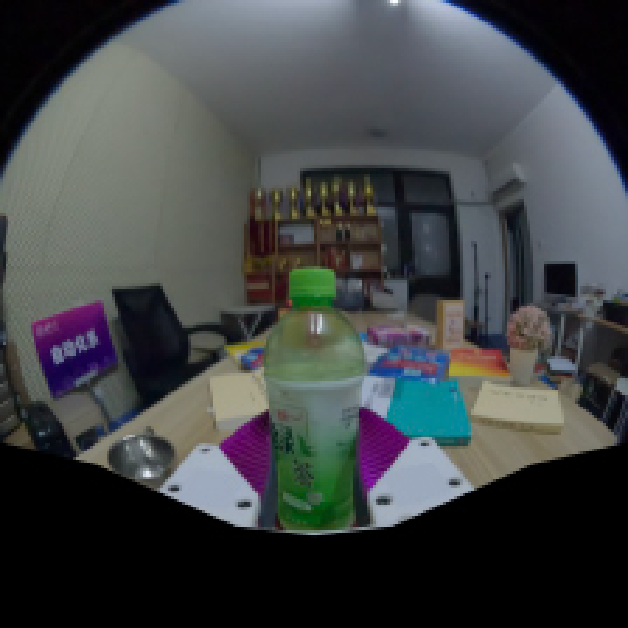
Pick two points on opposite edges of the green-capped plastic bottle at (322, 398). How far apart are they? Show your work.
Real size ≈ 4.2 cm
Opposite edges: (266, 397), (359, 399)
Size in pixels = √((359 - 266)² + (399 - 397)²) = 93 px
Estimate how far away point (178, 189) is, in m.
1.657
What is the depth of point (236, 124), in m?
2.219
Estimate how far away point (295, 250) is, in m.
3.195
